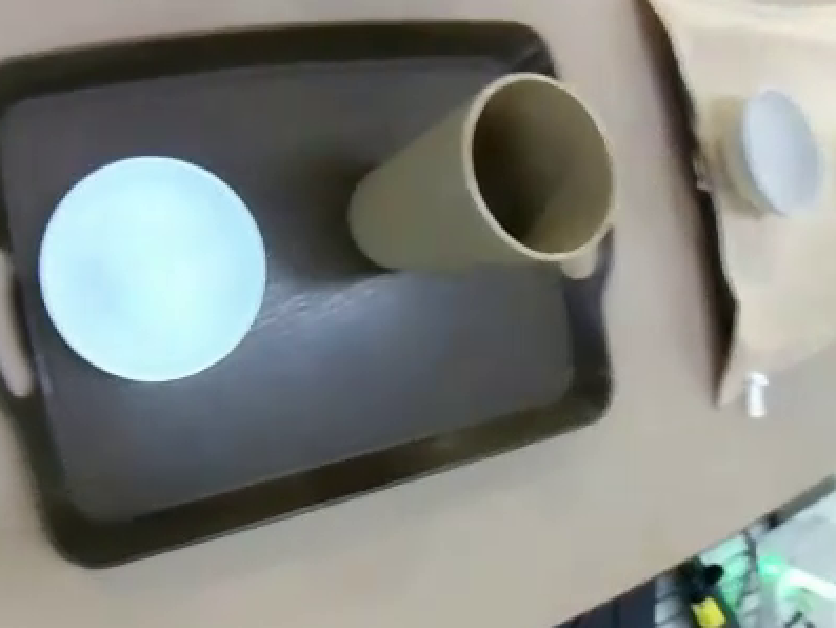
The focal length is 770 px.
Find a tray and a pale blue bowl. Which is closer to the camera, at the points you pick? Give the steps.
Tray: at (371, 380), depth ~ 48.1 cm
Pale blue bowl: at (150, 245), depth ~ 39.9 cm
Compare the depths: 39.9 < 48.1
Answer: pale blue bowl
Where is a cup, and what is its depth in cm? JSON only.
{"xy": [506, 186], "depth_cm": 42.3}
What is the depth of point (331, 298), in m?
0.466
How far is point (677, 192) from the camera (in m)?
0.582
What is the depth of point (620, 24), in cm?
55.1
